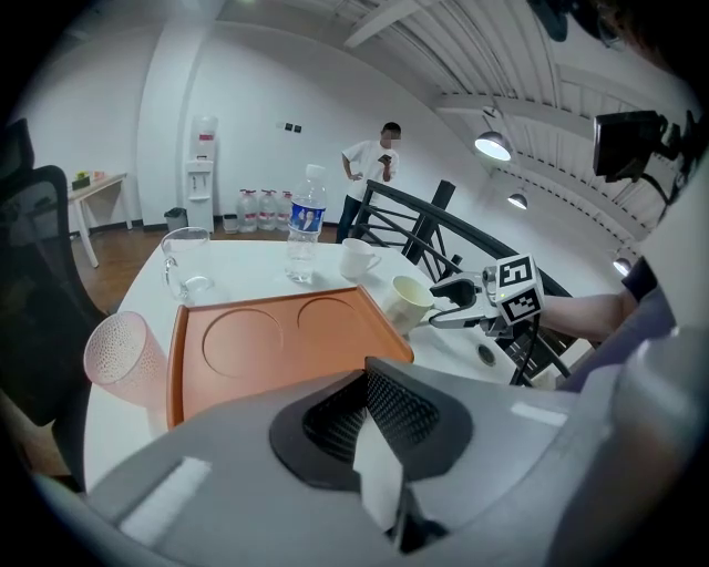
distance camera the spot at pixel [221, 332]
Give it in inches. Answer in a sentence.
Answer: The camera sees the spot at pixel [221, 332] at a depth of 5.5 inches.
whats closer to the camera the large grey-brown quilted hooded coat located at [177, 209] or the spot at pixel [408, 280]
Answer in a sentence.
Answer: I can't answer that: there isn't a large grey-brown quilted hooded coat in the photo.
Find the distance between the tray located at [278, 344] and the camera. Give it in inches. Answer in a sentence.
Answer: The camera is separated from the tray located at [278, 344] by 6.1 inches.
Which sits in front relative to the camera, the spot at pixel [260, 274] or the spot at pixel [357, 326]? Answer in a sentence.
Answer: Between the spot at pixel [260, 274] and the spot at pixel [357, 326], the one that comes first in depth is the spot at pixel [357, 326].
